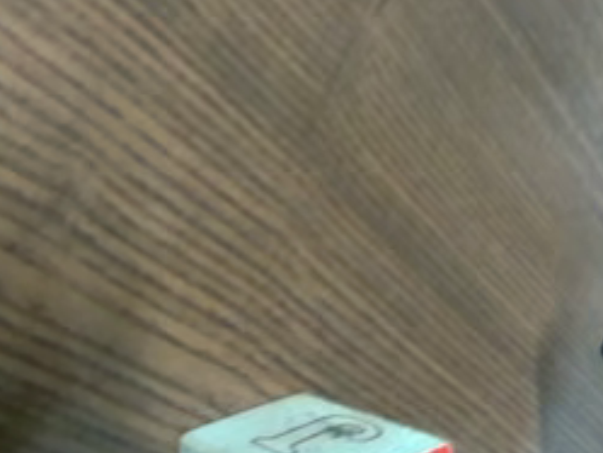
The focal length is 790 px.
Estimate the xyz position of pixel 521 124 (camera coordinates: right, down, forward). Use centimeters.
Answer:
(4.7, -2.2, 18.6)

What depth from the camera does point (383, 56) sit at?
0.148m

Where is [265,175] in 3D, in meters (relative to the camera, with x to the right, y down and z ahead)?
(-0.006, -0.008, 0.129)

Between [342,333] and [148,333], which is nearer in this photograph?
[148,333]

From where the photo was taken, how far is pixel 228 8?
120 millimetres

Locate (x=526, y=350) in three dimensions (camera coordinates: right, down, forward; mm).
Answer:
(53, 30, 198)

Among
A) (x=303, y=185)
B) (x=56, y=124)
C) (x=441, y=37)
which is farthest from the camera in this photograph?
(x=441, y=37)

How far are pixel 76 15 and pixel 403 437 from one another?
7.6 centimetres

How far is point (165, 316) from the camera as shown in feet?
0.379

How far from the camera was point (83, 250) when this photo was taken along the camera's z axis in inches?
4.11

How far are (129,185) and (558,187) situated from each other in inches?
4.89

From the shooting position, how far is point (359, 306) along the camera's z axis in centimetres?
14.9

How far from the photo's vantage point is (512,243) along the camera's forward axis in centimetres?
18.8

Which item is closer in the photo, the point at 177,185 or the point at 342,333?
the point at 177,185

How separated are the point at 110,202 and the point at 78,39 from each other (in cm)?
2.2

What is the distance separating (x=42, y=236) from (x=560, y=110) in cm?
13.8

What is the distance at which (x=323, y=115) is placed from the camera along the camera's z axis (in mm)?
137

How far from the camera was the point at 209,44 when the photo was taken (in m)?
0.118

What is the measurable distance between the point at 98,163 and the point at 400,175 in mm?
67

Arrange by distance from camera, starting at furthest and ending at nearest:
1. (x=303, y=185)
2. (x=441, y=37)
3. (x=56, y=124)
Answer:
(x=441, y=37) → (x=303, y=185) → (x=56, y=124)

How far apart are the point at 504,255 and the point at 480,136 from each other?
2.9 cm

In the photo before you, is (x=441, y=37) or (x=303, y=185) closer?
(x=303, y=185)

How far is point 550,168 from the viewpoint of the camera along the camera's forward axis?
0.197m
